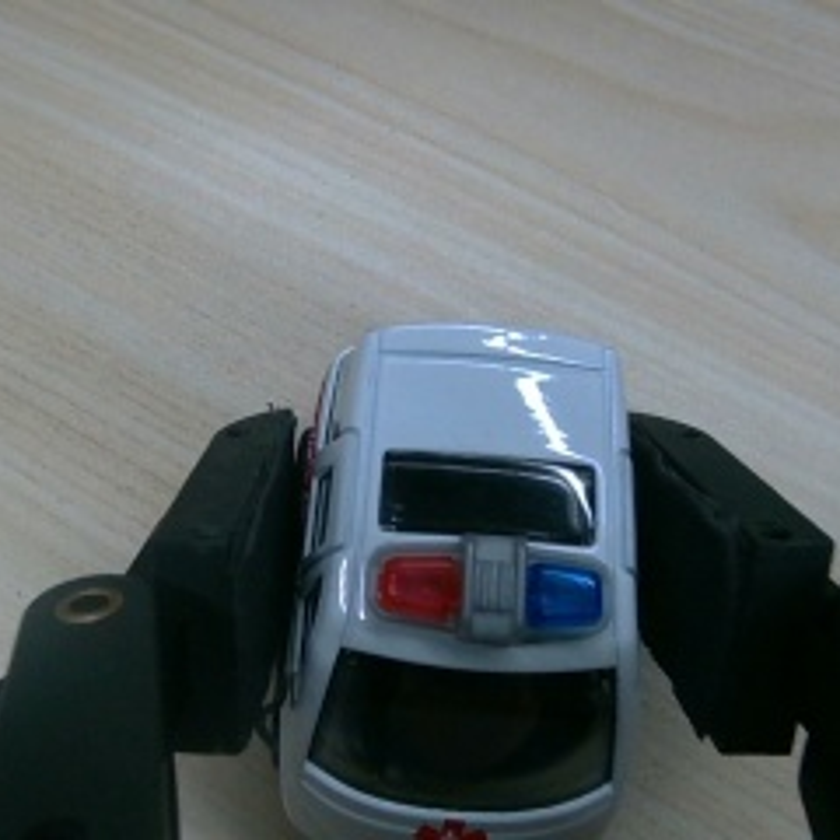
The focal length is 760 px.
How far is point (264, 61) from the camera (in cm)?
14.0
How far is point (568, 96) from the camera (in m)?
0.140
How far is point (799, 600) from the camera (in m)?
0.069
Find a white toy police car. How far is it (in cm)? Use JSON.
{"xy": [460, 670], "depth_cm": 6.9}
